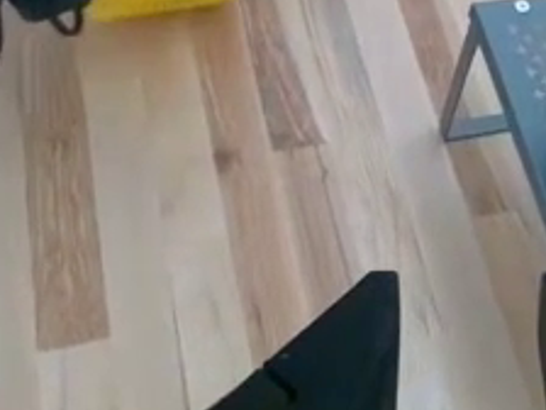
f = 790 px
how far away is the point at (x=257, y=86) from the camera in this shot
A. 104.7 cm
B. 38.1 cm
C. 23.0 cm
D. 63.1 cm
D.
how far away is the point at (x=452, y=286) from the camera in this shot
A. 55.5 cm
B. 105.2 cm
A.
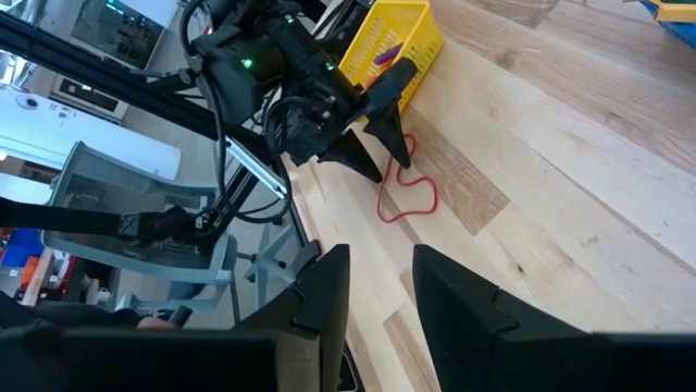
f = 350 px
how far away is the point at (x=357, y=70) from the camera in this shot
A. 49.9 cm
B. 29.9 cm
A.
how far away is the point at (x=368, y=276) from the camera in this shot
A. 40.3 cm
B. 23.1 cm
A.
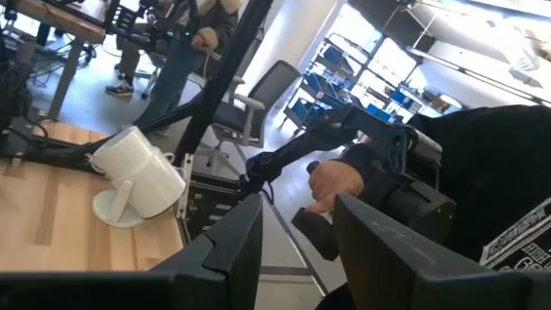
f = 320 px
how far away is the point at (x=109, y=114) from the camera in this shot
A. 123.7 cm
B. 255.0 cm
B.
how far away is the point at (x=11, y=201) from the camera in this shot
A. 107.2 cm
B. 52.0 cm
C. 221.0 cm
B.
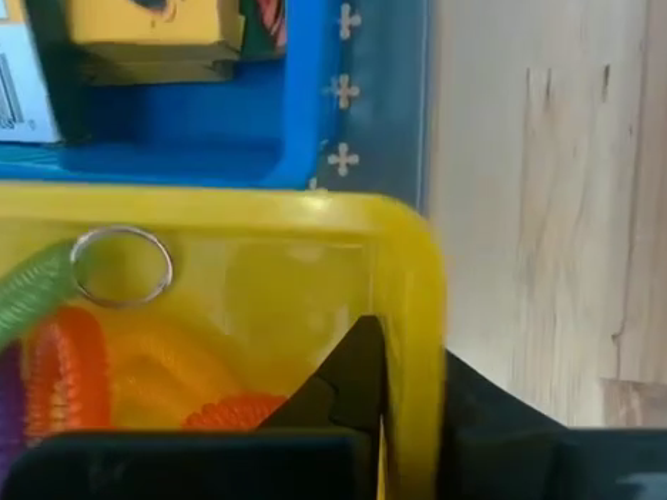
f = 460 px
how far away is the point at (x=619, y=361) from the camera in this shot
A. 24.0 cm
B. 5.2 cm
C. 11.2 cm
A.
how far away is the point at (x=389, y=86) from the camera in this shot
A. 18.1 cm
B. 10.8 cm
B.
